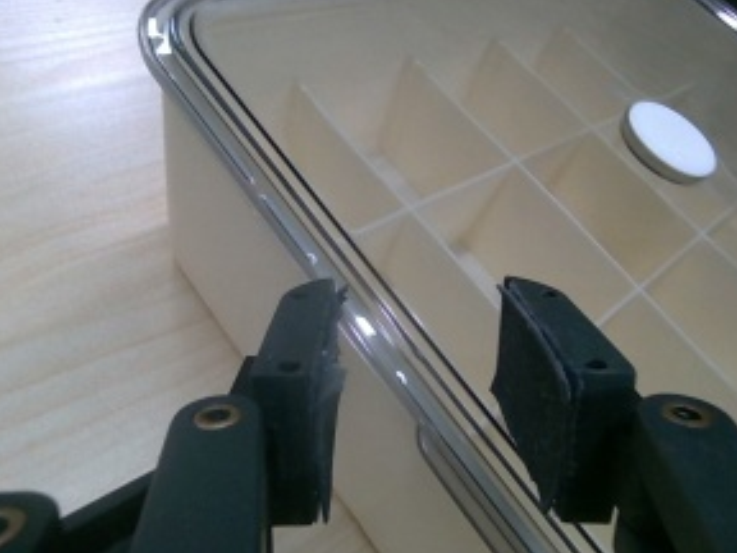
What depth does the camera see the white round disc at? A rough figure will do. about 190 millimetres
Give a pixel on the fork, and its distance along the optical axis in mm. There isn't a fork in this view.
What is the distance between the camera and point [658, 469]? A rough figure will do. about 60 millimetres
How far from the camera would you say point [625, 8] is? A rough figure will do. about 306 millimetres
